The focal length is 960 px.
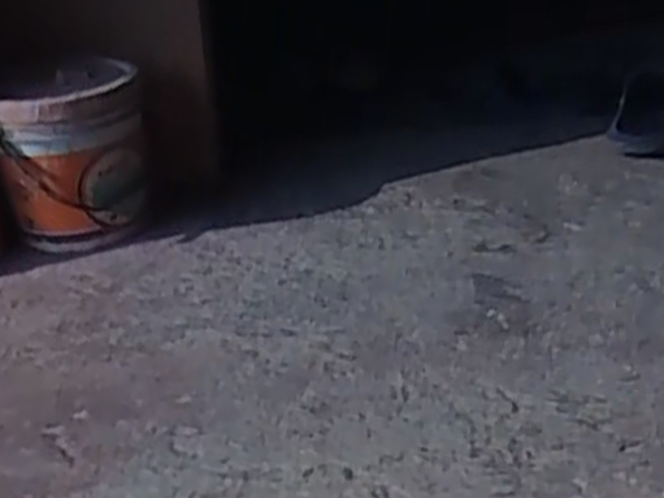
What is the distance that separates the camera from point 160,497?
0.774 m

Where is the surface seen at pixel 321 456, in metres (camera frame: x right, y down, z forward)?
(-0.008, 0.174, 0.804)

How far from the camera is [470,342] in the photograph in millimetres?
952

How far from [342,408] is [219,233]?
0.391 meters

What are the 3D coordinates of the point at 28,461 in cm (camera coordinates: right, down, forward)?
(-25.7, 18.0, 82.2)

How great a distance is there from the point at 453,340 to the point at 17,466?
0.419 meters

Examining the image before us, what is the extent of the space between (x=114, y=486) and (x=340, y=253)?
1.446 feet

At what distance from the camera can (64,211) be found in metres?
1.134

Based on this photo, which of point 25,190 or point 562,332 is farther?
point 25,190

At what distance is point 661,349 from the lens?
0.916 metres

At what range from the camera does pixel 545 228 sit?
1.178 m

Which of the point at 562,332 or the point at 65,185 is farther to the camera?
the point at 65,185

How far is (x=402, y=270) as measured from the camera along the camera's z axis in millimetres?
1084

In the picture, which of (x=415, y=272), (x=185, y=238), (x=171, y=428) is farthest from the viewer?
(x=185, y=238)

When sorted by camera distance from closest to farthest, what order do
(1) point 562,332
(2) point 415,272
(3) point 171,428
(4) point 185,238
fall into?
(3) point 171,428 → (1) point 562,332 → (2) point 415,272 → (4) point 185,238

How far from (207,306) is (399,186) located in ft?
1.223

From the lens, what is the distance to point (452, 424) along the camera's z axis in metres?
0.833

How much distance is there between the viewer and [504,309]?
0.999 m

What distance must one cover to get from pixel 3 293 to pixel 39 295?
51 millimetres

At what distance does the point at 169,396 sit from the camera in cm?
89.3

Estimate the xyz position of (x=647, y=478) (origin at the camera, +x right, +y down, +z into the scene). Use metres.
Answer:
(0.250, 0.182, 0.752)

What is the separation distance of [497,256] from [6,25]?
2.104ft

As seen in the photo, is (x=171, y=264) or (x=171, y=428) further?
(x=171, y=264)
